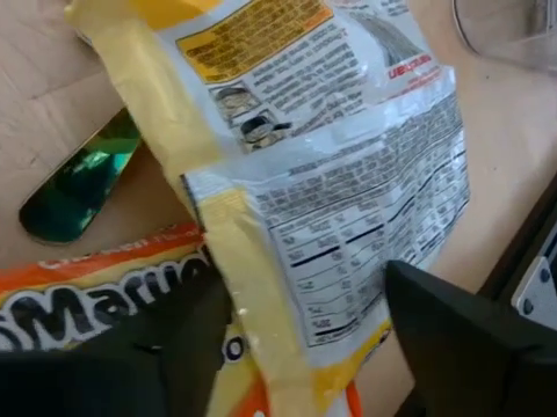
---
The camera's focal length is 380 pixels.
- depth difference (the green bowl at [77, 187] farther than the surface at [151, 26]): 24 mm.
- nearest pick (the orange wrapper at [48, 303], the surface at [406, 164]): The orange wrapper at [48, 303].
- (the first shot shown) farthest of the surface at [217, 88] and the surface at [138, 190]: The surface at [138, 190].
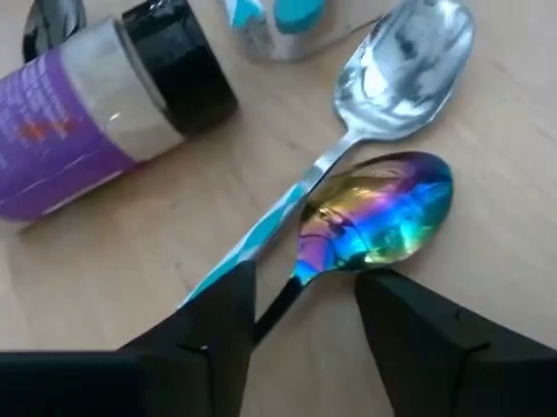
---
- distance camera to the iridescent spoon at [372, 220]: 94 mm.
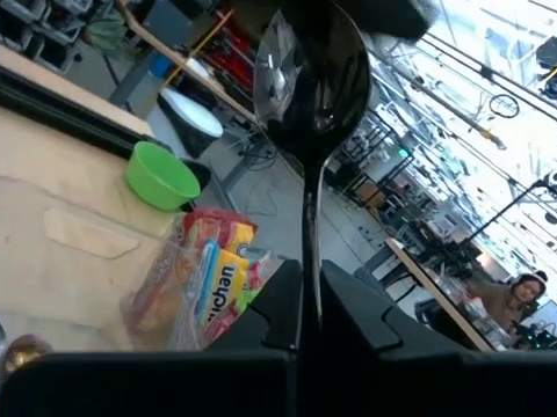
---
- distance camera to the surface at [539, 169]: 3568 mm.
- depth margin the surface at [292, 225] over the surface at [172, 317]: 3722 mm.
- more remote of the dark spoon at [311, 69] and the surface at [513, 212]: The surface at [513, 212].
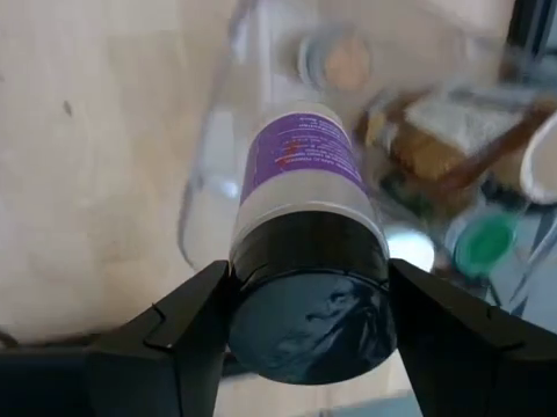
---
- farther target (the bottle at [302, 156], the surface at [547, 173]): The surface at [547, 173].
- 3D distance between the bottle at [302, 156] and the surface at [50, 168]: 220 mm.
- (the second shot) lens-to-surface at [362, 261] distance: 93 mm.
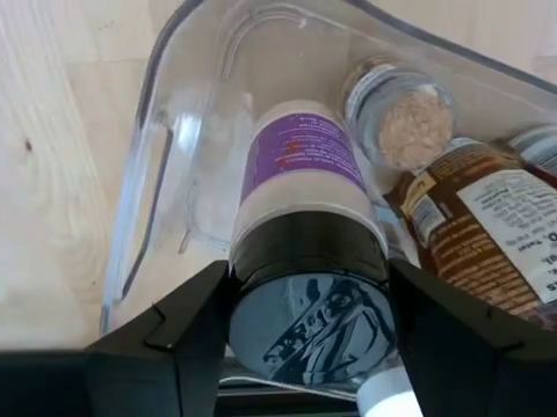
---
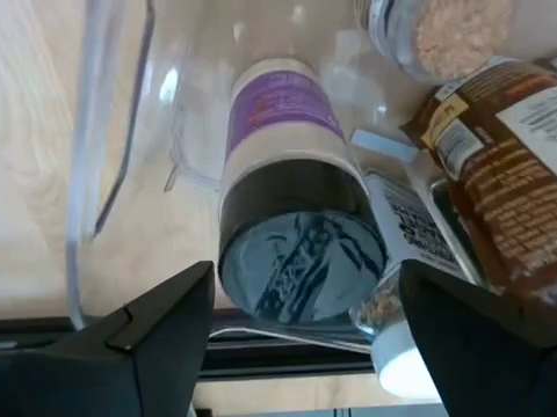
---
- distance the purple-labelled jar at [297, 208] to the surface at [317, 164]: 18 mm.
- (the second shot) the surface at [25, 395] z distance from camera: 35 mm.
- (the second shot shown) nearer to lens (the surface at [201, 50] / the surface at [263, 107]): The surface at [201, 50].
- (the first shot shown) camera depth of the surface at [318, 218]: 91 mm.
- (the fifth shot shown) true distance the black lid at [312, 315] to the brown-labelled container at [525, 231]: 92 mm.
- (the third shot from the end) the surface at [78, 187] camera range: 268 mm.
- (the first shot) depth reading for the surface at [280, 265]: 90 mm.
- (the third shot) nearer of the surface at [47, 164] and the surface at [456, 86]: The surface at [47, 164].
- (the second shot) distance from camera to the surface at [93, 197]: 134 mm.
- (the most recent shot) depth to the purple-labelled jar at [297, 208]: 87 mm.
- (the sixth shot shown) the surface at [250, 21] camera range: 160 mm.
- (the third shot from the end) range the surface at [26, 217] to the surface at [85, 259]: 52 mm.
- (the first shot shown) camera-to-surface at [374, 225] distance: 99 mm.
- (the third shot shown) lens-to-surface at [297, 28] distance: 104 mm.
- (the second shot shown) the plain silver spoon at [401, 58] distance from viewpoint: 114 mm.
